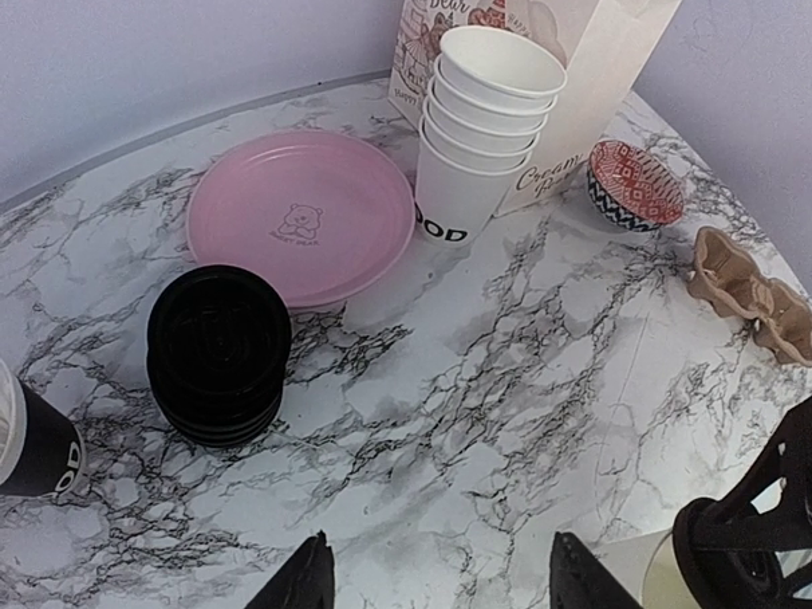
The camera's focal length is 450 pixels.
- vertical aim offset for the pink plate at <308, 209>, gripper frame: 0.7in up
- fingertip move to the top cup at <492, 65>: 1.5in to the right / 5.4in up / 11.2in forward
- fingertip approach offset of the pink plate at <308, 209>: 13.1in
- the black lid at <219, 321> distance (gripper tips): 8.7in
